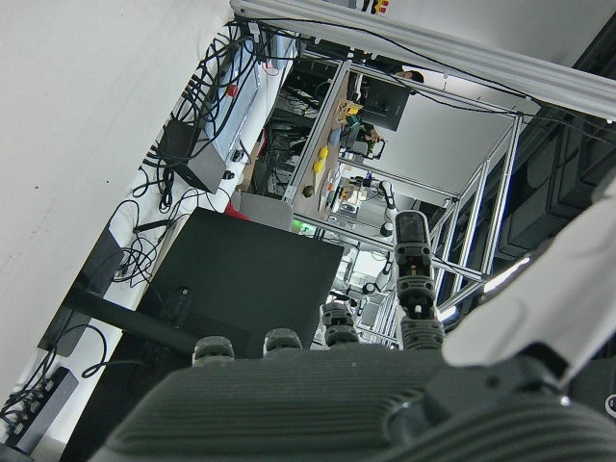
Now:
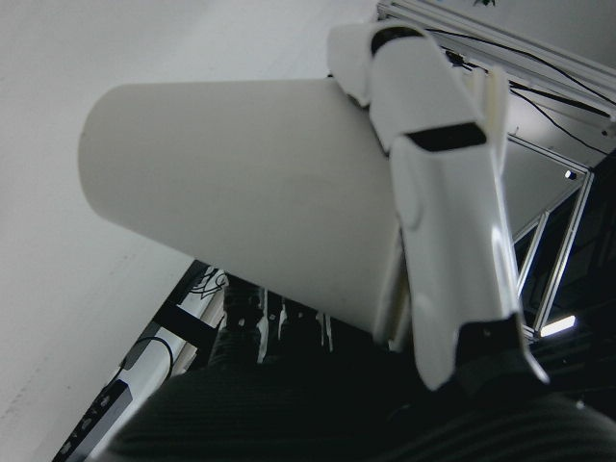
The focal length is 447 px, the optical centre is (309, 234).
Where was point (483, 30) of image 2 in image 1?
[326, 14]
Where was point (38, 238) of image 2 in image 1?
out of view
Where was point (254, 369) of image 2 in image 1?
on the gripper
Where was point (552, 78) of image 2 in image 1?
[389, 49]
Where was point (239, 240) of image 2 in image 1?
out of view
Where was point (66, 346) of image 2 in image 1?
out of view
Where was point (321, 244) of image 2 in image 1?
out of view
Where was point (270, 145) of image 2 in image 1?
out of view
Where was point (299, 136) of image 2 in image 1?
out of view
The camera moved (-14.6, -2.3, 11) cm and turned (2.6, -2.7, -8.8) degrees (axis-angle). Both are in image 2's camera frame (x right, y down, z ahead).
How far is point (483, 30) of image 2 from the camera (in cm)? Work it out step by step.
In image 1: (326, 14)
Lens distortion: small
With the camera's turn undone = (326, 14) rotated by (-2.6, 2.7, 8.8) degrees = (378, 44)
Parallax in x = 378 - 483 = -105 px
Pixels from centre = 378 - 309 = 69 px
Depth = (focal length * move right - pixels from centre * move ahead) / parallax = (447 * (-14.6) - 69 * 11) / (-105) = (-6526.2 - 759) / (-105) = -7285.2 / (-105) = 69.4 cm
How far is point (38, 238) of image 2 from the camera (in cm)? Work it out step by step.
In image 1: out of view, so can't triangulate
Depth: about 29.2 cm
